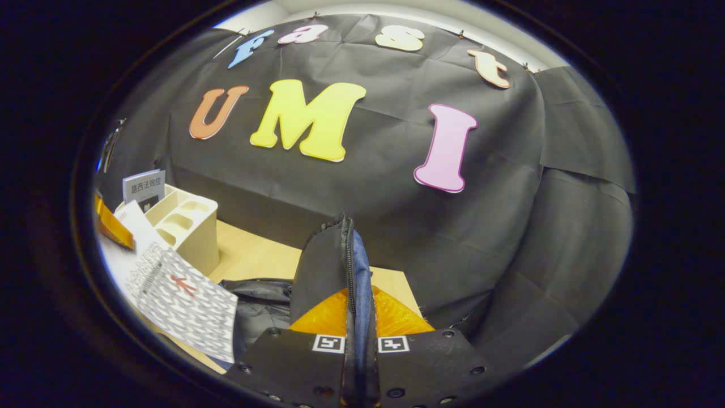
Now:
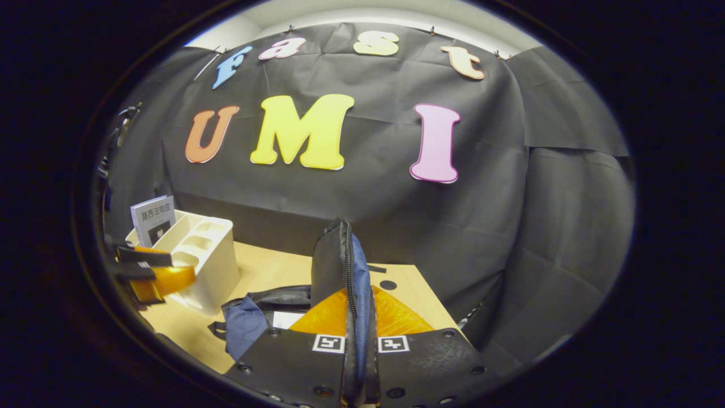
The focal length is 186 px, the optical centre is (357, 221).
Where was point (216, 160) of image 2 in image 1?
[216, 138]
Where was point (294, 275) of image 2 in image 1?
[274, 266]
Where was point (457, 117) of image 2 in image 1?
[474, 123]
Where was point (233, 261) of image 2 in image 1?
[214, 244]
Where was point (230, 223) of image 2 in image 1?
[215, 204]
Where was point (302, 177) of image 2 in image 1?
[299, 165]
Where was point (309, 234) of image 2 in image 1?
[296, 225]
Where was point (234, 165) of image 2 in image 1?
[233, 145]
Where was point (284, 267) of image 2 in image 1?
[265, 257]
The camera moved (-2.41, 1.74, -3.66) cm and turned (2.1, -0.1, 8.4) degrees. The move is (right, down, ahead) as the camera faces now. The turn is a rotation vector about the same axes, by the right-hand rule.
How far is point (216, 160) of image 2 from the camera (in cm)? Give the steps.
Match in image 1: (216, 138)
Lens distortion: too large to triangulate
Depth by eye ≈ 55.4 cm
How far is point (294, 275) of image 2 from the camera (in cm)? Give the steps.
Match in image 1: (274, 266)
Lens distortion: too large to triangulate
Depth by eye ≈ 53.5 cm
